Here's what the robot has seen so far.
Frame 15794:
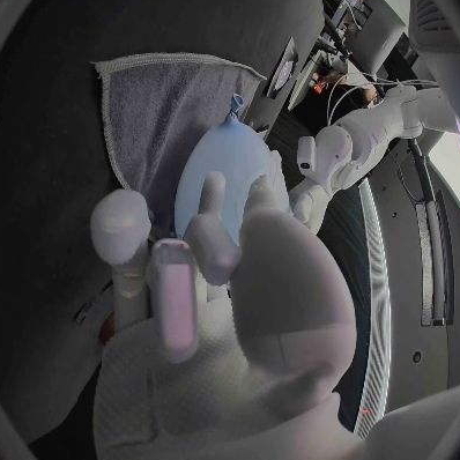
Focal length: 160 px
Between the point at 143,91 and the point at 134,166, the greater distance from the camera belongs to the point at 134,166.
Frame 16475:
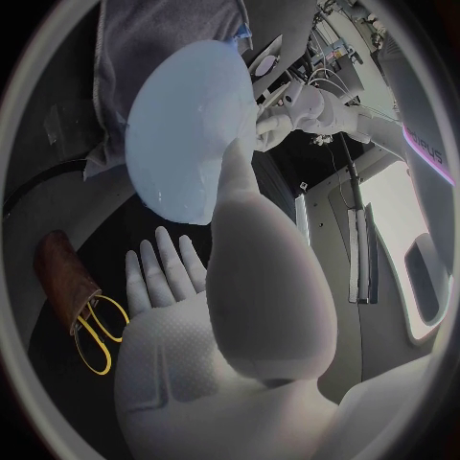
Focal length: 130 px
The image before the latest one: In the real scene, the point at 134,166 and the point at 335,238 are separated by one hundred fifty-four centimetres, point to point.
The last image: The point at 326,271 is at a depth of one hundred twenty-four centimetres.
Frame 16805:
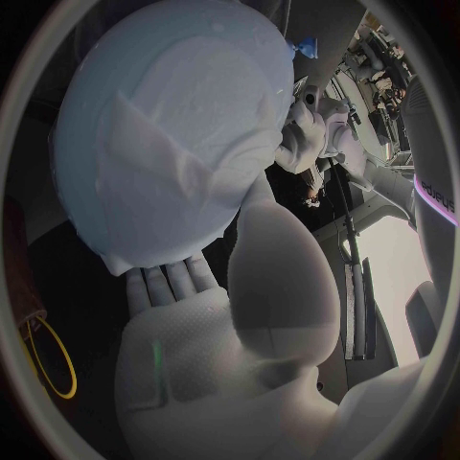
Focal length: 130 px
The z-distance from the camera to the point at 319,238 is two hundred nine centimetres.
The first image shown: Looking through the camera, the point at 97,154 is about nine centimetres away.
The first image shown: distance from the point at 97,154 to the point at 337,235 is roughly one hundred sixty-two centimetres
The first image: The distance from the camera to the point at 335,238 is one hundred twenty-three centimetres.
